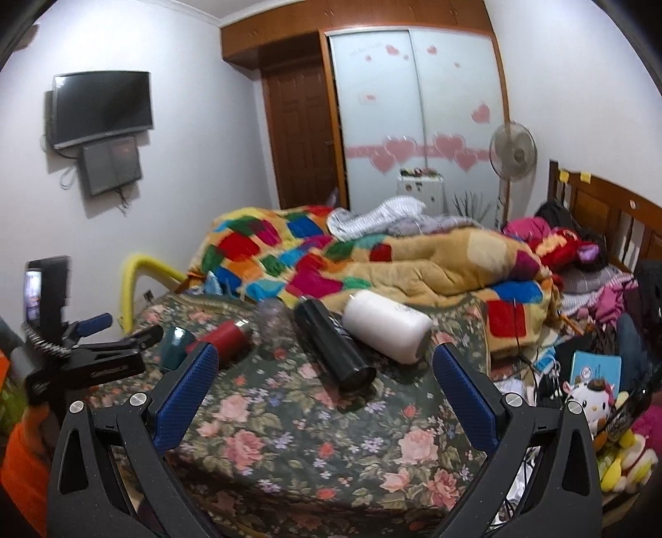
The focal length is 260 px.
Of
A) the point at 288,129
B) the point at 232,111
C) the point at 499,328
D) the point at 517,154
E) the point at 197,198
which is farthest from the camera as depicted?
the point at 288,129

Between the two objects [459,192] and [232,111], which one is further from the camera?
[232,111]

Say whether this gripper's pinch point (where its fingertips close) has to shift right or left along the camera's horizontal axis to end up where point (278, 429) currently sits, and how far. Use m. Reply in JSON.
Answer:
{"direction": "left", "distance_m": 0.063}

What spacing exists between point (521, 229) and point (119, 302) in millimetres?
2209

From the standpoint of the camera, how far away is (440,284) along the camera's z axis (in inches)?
25.78

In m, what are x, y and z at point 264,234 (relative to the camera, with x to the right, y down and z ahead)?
(-0.239, -0.162, 1.028)

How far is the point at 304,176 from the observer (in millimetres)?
2798

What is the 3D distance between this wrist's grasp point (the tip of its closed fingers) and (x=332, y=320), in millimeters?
281

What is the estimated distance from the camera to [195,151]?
5.471ft

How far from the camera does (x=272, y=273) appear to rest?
912 mm

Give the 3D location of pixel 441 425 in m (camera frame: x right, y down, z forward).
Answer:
(0.158, 0.201, 0.270)

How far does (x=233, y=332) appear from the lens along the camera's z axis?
1.384ft

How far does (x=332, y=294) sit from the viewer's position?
737 mm

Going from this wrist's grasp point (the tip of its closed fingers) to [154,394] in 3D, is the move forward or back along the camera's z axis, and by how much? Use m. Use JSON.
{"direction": "back", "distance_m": 0.058}

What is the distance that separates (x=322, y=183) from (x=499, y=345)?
262.6cm

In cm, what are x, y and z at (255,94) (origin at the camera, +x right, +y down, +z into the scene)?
(-79.2, -211.1, 240.1)

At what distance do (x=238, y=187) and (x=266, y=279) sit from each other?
1.81 m

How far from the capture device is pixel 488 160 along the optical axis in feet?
5.49

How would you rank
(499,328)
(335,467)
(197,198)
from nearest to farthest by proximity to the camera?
(335,467) < (499,328) < (197,198)

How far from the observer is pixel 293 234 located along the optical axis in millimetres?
1117

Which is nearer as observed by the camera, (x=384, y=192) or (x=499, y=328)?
(x=499, y=328)

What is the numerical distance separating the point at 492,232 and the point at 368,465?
713 millimetres

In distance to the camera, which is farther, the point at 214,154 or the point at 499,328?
the point at 214,154

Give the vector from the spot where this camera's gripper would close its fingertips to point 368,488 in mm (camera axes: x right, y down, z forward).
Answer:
(52, 212, 87)

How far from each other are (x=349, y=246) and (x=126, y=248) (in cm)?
125.5

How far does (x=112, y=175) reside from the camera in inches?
37.10

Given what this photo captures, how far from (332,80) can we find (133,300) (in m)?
2.19
